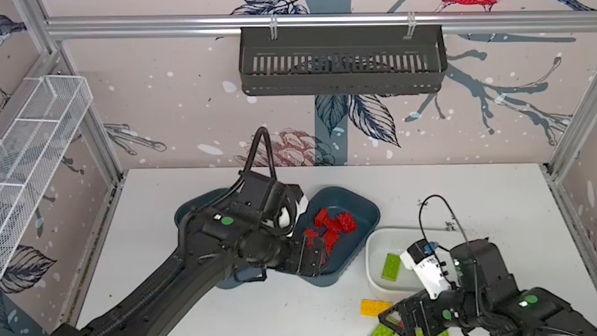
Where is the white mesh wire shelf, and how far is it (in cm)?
(9, 174), 81.0 cm
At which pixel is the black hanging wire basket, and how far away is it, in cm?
(273, 60), 97.4 cm
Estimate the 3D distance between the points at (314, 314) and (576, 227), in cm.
72.6
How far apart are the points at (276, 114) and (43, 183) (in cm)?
56.7
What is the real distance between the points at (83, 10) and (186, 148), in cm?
40.9
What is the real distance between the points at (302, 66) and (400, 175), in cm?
39.3
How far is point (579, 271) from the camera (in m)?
1.053
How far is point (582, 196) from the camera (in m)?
1.182
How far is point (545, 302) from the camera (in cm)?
59.7
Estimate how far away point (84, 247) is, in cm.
116.3
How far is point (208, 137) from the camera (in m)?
1.223
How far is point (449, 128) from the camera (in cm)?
121.5
